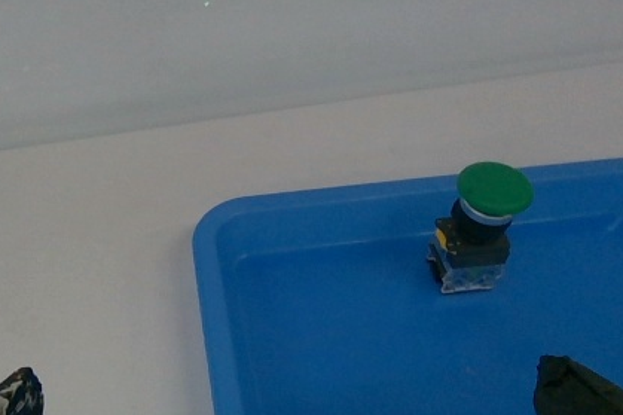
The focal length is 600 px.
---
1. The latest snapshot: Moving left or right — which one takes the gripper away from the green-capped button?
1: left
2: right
1
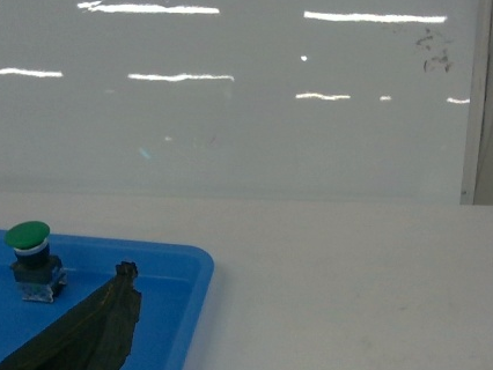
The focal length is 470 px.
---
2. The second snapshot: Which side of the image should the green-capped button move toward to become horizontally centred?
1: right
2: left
1
